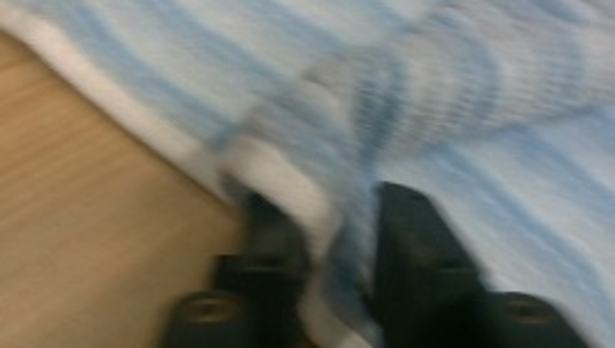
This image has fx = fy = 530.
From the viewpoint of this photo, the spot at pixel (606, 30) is 16 cm away.
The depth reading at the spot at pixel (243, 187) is 10 cm.
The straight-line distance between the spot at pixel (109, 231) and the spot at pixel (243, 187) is 4 cm.
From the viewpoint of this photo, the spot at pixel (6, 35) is 14 cm away.
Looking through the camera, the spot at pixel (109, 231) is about 12 cm away.
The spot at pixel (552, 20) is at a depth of 16 cm.
